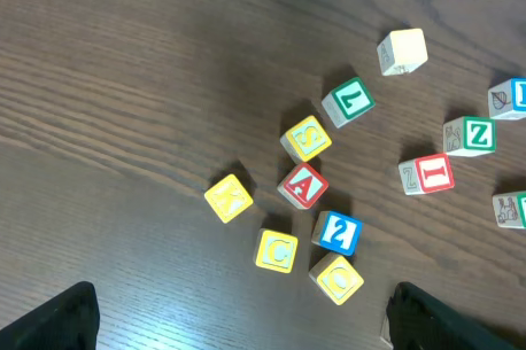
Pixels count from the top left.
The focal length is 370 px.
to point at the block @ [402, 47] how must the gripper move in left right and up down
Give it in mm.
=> About 143 millimeters right and 27 millimeters up.
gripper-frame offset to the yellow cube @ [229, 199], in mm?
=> Go 9 millimeters left, 82 millimeters down and 195 millimeters forward.
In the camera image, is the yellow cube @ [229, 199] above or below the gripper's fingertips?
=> The yellow cube @ [229, 199] appears above the gripper's fingertips in the camera image.
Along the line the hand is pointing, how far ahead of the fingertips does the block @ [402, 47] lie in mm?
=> Approximately 271 millimeters.
